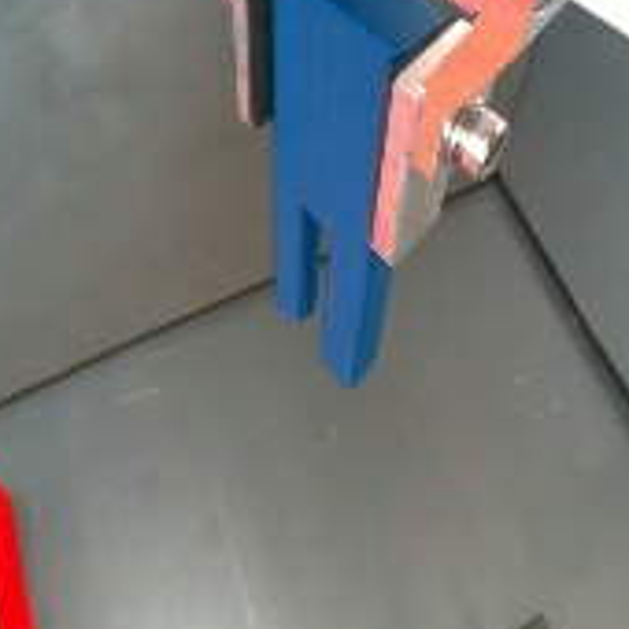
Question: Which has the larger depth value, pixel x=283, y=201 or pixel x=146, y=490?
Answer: The more distant is pixel x=146, y=490.

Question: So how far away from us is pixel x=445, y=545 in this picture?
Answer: Approximately 13.2 inches.

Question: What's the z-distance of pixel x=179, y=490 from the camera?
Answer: Pixel x=179, y=490 sits about 13.5 inches away.

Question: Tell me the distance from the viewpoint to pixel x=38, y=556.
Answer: 12.9 inches from the camera.

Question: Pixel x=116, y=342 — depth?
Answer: It's roughly 14.5 inches from the lens.

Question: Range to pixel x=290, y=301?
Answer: The depth is 7.7 inches.

